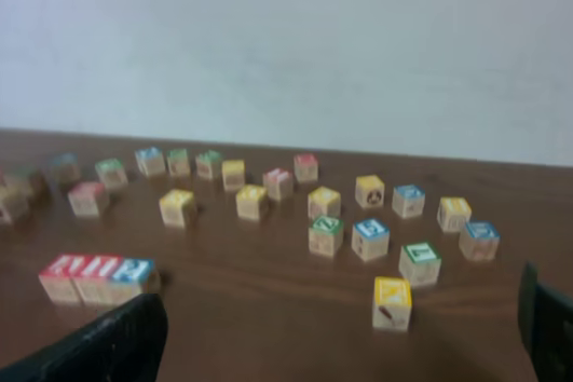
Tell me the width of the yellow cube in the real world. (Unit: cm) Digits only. 3.2
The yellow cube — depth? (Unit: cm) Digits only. 29.0
